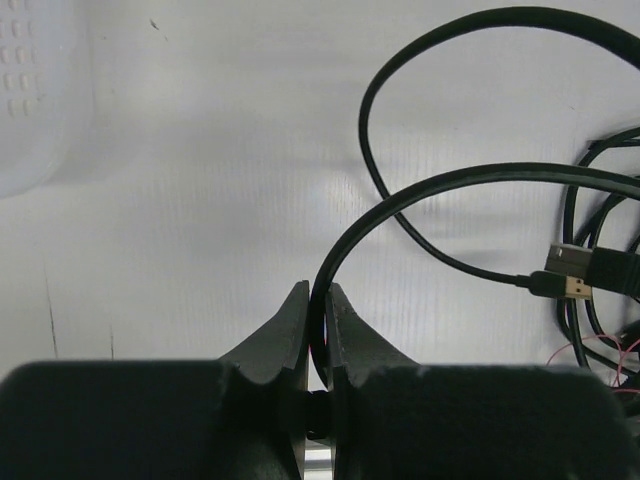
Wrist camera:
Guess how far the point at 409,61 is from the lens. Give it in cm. 26.0 cm.
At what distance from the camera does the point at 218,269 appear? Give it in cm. 28.6 cm.
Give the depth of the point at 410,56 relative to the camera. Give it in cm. 25.8 cm.
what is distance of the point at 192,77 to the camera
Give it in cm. 26.0 cm.
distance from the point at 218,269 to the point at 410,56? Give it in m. 0.199 m.
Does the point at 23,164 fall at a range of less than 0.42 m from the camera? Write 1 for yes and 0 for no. 1
